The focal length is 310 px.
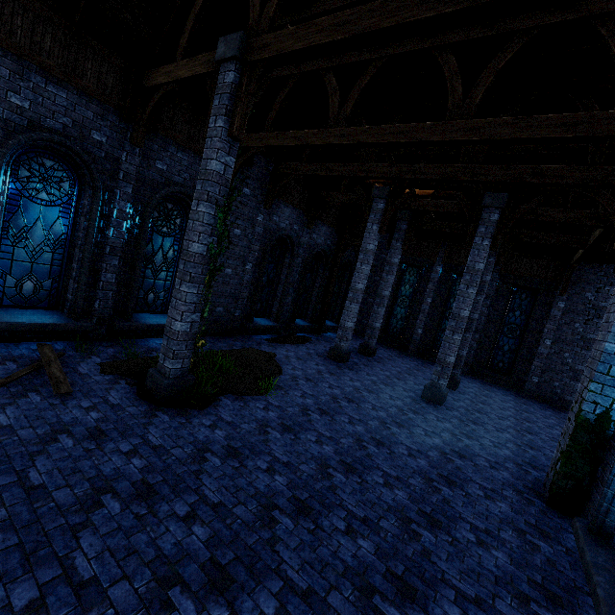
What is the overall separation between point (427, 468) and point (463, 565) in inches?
88.0

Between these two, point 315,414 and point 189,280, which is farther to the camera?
point 315,414

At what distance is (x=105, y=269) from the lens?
8.16 m

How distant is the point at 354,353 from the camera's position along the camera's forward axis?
15.3 m

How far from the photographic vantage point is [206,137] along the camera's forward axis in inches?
241

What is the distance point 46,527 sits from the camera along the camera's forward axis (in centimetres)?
322

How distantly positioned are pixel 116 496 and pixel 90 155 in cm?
747

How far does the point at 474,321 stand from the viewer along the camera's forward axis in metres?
12.9

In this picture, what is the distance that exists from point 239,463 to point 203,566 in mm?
1757

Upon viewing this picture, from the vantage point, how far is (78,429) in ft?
15.8

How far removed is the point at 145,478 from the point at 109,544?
1.00 metres

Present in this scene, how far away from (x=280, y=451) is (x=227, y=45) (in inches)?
293

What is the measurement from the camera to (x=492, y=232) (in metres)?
10.0

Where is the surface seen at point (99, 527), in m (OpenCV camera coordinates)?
(-2.28, 2.40, 3.37)

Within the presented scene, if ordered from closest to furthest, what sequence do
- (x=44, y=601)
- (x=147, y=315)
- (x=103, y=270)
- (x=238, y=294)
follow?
(x=44, y=601), (x=103, y=270), (x=147, y=315), (x=238, y=294)

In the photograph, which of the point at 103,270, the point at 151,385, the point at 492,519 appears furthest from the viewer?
the point at 103,270

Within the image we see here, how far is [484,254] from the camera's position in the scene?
1014cm

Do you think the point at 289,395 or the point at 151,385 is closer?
the point at 151,385

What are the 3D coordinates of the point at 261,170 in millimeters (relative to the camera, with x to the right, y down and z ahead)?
(-1715, -5145, 11555)

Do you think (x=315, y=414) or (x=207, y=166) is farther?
(x=315, y=414)

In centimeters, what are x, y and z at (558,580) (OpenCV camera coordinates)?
(349, 380, 427)

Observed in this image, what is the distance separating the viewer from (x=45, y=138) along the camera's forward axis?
644 cm

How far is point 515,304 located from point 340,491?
15.9 m
